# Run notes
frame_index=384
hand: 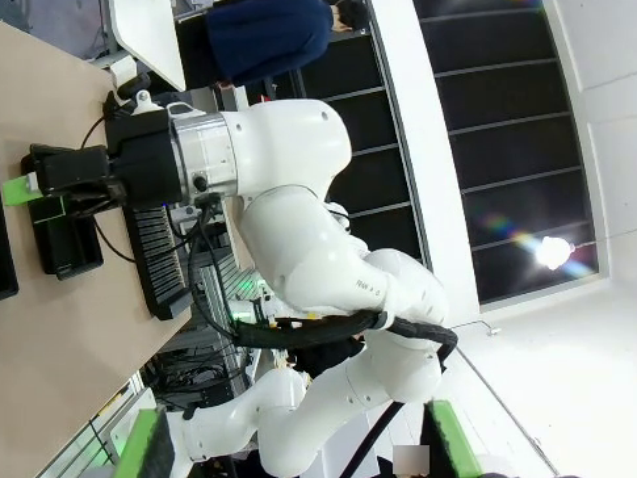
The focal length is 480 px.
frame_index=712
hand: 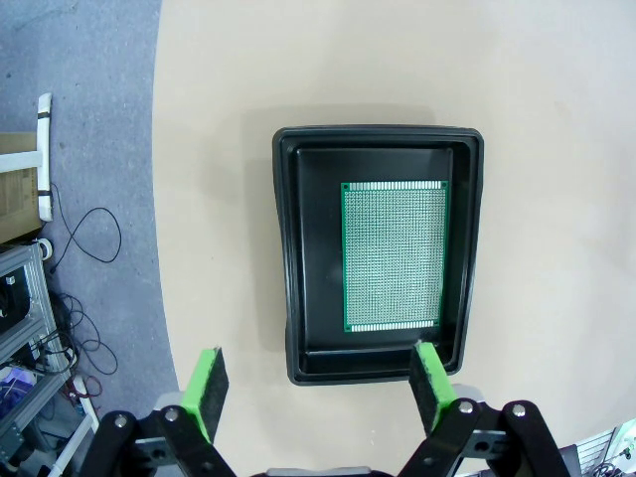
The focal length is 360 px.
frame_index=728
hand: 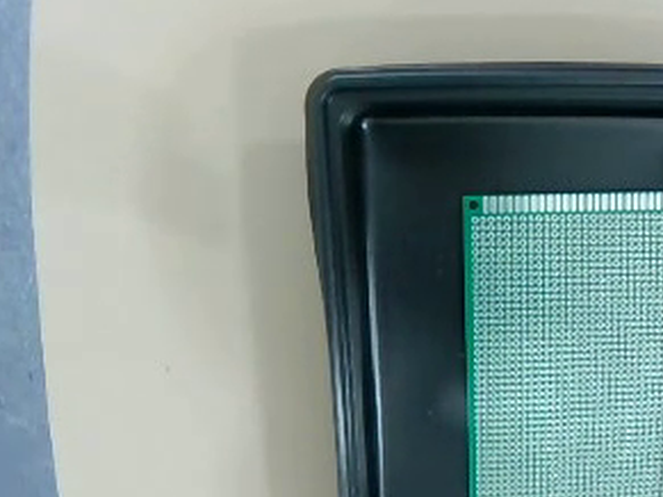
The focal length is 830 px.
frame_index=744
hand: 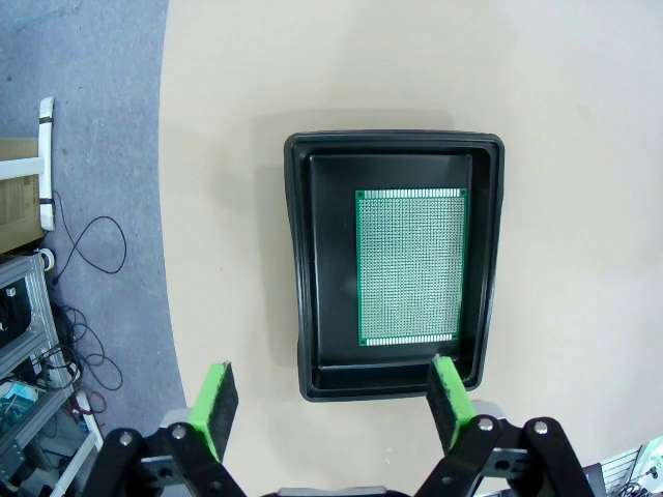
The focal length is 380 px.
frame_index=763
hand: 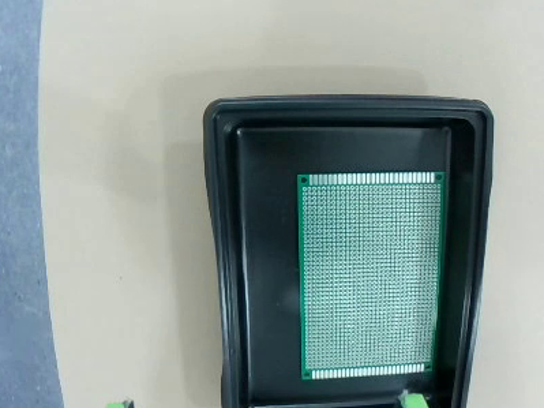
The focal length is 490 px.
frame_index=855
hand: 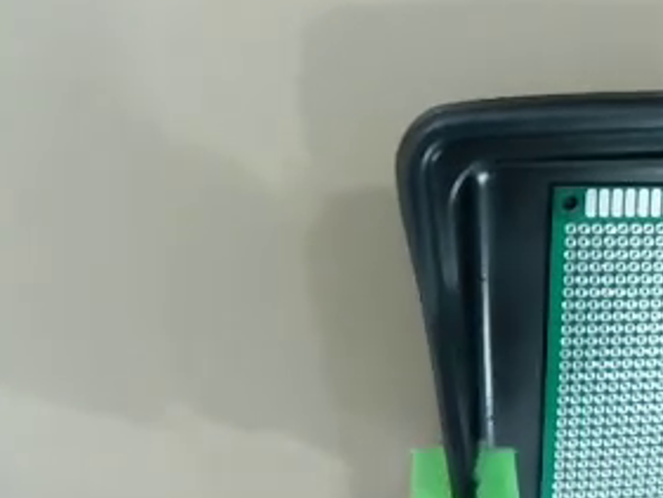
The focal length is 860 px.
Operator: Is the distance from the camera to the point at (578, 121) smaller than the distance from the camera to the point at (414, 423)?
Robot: yes
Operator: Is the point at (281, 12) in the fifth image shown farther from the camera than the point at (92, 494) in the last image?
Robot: yes
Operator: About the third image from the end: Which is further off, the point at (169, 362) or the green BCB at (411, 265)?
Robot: the point at (169, 362)
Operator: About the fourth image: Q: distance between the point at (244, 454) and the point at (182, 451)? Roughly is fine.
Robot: about 1 ft
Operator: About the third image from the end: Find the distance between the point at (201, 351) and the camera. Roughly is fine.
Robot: about 1 ft
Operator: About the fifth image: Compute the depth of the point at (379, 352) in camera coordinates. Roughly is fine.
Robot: about 1 ft
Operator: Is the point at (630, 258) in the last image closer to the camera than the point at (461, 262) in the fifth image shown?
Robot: yes
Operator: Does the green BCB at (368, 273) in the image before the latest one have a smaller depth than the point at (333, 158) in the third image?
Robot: no
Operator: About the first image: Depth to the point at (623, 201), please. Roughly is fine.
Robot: about 17 ft
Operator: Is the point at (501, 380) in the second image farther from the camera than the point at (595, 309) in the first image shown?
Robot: no
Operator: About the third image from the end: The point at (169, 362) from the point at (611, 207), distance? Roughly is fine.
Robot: about 5 ft
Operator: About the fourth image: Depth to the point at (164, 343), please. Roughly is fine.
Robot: about 4 ft
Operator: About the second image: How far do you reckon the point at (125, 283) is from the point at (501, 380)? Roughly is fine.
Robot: about 4 ft
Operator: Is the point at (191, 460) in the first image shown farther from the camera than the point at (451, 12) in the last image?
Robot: yes
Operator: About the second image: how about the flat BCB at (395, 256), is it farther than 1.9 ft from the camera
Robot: no
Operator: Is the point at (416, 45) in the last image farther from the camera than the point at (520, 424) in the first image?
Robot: no
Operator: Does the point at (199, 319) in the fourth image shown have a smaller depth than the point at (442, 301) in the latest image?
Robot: no
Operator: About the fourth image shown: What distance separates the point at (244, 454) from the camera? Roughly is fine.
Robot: about 1 ft
